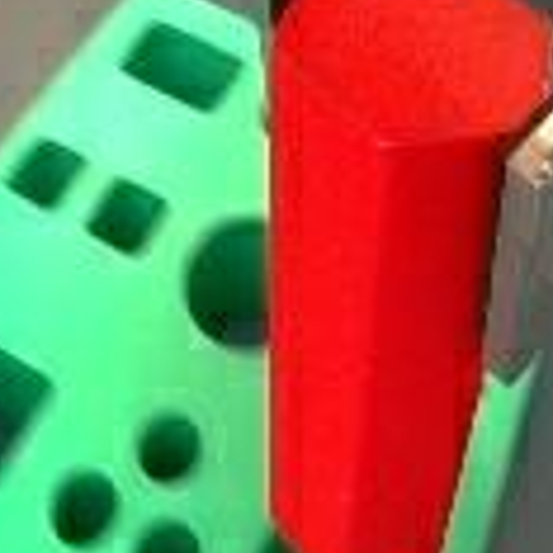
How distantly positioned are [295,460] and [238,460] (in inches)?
3.71

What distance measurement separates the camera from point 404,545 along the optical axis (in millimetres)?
165

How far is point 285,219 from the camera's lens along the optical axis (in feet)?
0.453

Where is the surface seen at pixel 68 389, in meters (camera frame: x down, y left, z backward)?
(0.031, 0.073, -0.271)

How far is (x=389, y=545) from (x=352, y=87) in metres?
0.083

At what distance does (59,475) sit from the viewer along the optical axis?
25.4 centimetres

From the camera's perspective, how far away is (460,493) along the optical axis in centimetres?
25.1

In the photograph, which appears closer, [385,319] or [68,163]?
[385,319]

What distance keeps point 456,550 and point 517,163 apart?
15.7cm

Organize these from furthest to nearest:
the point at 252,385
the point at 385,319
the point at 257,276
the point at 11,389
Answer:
the point at 257,276 > the point at 11,389 > the point at 252,385 > the point at 385,319

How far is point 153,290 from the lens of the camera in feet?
0.965

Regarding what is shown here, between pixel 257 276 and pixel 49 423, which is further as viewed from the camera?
pixel 257 276

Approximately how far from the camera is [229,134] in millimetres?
340

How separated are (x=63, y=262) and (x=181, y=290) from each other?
4.7 centimetres

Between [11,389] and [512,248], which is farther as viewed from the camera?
[11,389]

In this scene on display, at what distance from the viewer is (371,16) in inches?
5.21

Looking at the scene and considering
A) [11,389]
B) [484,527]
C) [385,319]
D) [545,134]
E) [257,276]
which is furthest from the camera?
[257,276]

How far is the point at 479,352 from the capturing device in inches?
5.37

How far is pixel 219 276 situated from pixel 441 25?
0.208 m

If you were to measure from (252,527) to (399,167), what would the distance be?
15.2 centimetres

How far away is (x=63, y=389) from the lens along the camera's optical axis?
0.888 feet

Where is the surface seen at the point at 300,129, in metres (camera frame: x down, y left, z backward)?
(-0.018, -0.004, -0.127)

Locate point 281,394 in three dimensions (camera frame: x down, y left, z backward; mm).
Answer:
(19, -1, -160)
